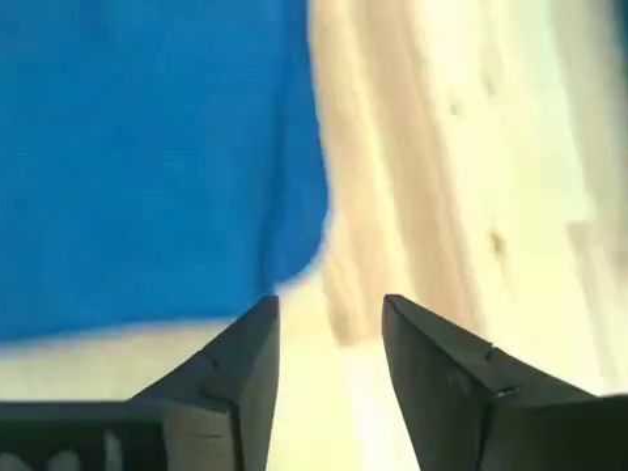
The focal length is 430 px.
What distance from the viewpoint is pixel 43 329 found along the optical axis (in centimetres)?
14.5

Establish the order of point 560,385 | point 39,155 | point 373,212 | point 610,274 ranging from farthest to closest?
point 610,274 > point 373,212 > point 39,155 > point 560,385

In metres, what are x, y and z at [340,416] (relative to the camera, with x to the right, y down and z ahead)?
(0.012, 0.080, 0.186)

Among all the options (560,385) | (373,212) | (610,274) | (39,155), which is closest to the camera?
(560,385)

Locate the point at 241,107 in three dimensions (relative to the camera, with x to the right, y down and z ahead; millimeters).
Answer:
(-31, -54, 177)

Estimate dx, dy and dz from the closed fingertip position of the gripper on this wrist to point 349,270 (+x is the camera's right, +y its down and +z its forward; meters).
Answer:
(0.012, -0.003, 0.082)

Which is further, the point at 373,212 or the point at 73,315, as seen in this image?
the point at 373,212

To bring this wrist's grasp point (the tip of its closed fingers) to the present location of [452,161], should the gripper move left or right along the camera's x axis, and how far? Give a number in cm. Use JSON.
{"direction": "right", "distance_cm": 6.5}

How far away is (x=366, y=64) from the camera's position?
0.660 ft

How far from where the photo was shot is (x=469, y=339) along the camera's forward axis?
79 millimetres

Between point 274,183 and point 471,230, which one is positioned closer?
point 274,183

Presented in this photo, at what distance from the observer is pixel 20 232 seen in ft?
0.48

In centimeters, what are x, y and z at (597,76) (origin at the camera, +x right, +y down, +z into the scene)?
(16.3, -9.2, 25.3)

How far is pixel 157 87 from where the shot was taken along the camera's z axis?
166 millimetres

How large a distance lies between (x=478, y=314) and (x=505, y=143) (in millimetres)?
90

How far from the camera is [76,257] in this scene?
0.496 feet

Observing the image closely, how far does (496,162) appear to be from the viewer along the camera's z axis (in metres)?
0.22

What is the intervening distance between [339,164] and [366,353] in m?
0.09

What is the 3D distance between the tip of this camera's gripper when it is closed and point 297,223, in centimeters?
7.8

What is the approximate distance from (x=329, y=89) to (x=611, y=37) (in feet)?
0.62

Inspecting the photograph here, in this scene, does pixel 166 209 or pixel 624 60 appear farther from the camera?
pixel 624 60

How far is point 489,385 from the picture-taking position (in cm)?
6.2

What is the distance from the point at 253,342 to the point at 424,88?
17.6cm

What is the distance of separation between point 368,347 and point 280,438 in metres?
0.06

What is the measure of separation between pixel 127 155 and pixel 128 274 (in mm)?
46

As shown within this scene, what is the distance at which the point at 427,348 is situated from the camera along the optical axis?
7.9 centimetres

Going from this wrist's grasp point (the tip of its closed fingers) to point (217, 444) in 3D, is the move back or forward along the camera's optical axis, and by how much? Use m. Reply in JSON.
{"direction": "back", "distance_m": 0.060}
